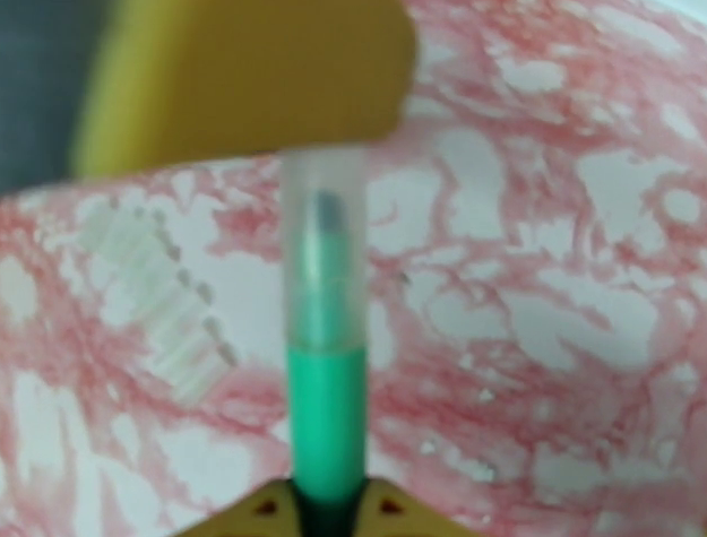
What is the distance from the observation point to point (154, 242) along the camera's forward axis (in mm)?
289

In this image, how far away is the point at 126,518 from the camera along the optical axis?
0.216 meters

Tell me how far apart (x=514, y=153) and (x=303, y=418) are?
23.6cm

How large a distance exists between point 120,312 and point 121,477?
10.4 cm

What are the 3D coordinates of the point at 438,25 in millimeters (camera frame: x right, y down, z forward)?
(67, -188, 325)

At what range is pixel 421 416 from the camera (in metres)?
0.215

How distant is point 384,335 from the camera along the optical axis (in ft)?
0.772

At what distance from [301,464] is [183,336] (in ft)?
0.660

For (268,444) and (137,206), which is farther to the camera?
(137,206)

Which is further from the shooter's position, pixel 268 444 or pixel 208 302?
pixel 208 302

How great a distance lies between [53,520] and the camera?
220 mm

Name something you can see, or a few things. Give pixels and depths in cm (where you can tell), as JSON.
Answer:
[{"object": "clear cap", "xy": [325, 234]}, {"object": "green pen", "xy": [328, 415], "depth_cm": 7.4}]

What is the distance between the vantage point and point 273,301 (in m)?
0.255

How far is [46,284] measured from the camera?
296 millimetres

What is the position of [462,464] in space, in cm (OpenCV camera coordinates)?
(5.1, 9.0, 20.1)

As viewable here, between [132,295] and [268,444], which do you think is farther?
[132,295]

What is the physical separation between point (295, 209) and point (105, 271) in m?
0.264

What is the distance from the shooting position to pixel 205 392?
0.785ft
